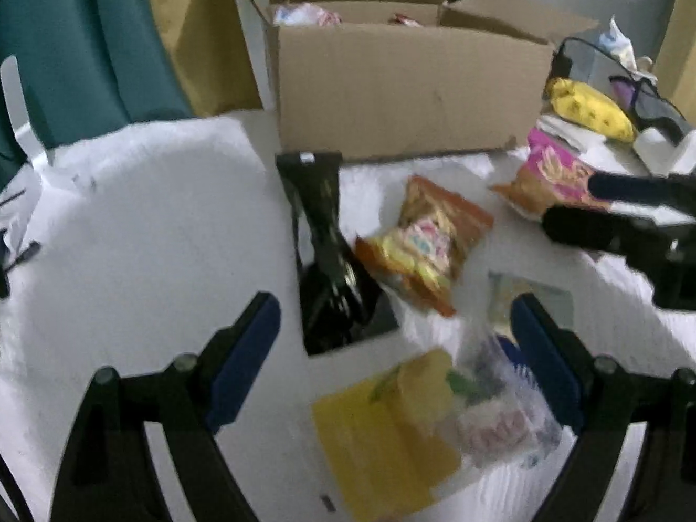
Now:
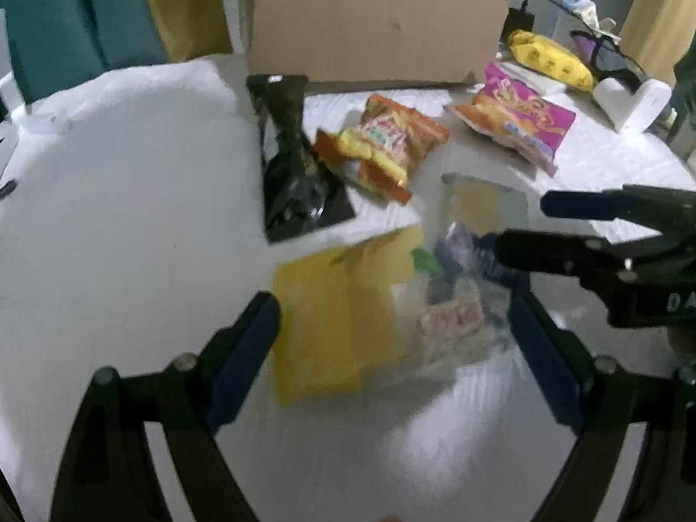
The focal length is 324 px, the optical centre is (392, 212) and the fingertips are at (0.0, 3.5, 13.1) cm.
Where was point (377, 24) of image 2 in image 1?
[415, 94]
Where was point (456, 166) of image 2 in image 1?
[501, 263]
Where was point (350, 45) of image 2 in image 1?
[387, 118]
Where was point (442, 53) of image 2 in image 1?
[484, 120]
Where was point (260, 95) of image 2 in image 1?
[291, 180]
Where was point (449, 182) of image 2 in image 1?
[494, 284]
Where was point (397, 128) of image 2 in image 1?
[441, 231]
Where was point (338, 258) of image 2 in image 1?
[378, 388]
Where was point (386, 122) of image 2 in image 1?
[429, 226]
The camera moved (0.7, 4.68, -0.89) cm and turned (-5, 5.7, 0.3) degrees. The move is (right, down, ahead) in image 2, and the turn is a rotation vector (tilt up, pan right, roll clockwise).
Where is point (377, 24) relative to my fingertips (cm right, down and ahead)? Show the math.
In image 1: (415, 94)
Lens distortion: too large to triangulate
Depth: about 24.4 cm
Right of the camera: about -1.3 cm
Down from the camera: about -16.1 cm
Offset = (right, down, depth) - fingertips = (-1.3, -16.1, 24.4) - (0.0, 3.5, 13.1) = (-1.3, -19.6, 11.3) cm
Between the fingers? no
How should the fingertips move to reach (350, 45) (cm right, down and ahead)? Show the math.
In image 1: (387, 118)
Lens distortion: too large to triangulate
Depth: about 25.0 cm
Right of the camera: about -3.6 cm
Down from the camera: about -14.3 cm
Offset = (right, down, depth) - fingertips = (-3.6, -14.3, 25.0) - (0.0, 3.5, 13.1) = (-3.6, -17.8, 11.9) cm
Between the fingers? no
